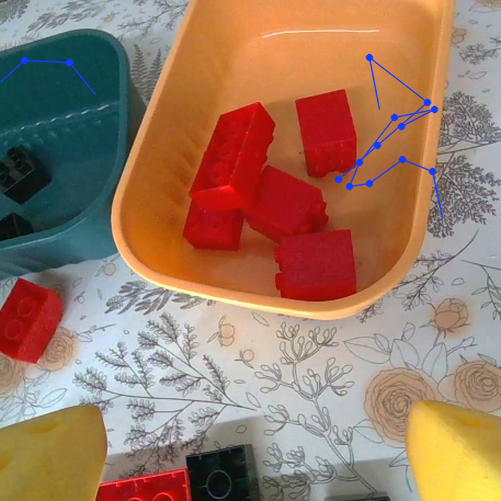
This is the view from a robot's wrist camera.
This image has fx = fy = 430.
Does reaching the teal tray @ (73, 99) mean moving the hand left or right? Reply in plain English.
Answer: Horizontally, the teal tray @ (73, 99) is offset from the gripper to the left.
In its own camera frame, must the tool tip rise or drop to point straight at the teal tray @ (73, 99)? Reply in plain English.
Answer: Going by the hand-eye camera, the hand must shift toward the teal tray @ (73, 99) up.
